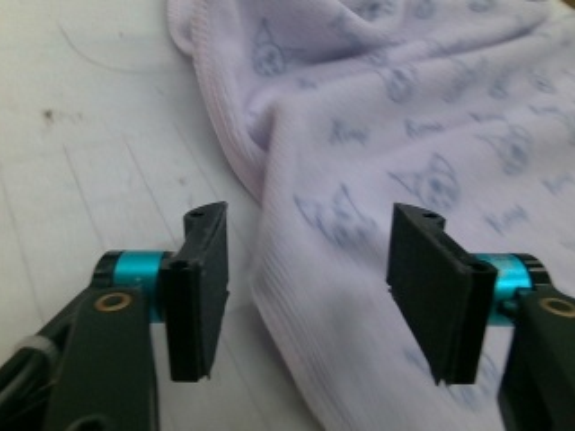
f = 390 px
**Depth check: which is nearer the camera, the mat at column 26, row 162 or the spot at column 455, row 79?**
mat at column 26, row 162

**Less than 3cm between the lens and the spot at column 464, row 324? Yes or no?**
no

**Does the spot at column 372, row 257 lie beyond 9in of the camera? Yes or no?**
no

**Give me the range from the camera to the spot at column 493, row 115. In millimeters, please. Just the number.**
210

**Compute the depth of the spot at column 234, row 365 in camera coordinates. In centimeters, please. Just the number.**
10.3

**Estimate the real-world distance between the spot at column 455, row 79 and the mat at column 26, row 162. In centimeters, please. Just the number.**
19.3

